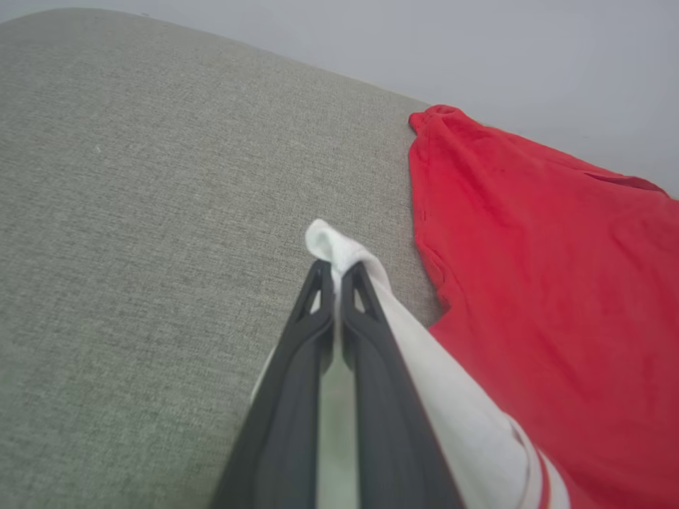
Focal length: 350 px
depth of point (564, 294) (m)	0.222
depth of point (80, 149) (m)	0.203
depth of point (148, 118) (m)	0.235
